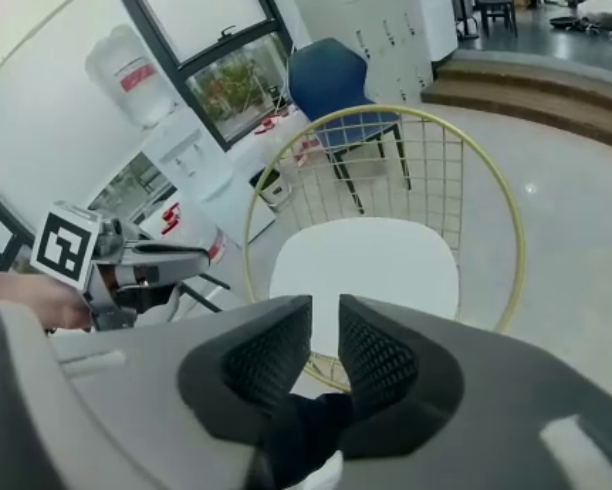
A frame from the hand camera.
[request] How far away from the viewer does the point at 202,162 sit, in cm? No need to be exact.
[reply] 94
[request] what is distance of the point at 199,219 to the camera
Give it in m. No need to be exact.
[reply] 1.09
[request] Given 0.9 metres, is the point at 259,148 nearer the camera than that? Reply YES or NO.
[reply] NO
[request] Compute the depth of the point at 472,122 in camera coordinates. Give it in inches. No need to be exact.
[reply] 41
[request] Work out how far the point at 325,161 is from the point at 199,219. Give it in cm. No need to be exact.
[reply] 93
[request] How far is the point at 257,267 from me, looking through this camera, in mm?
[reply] 1239
